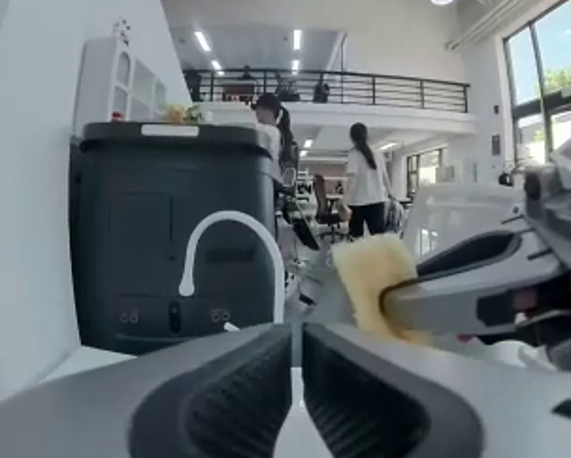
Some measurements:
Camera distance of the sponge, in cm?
17 centimeters
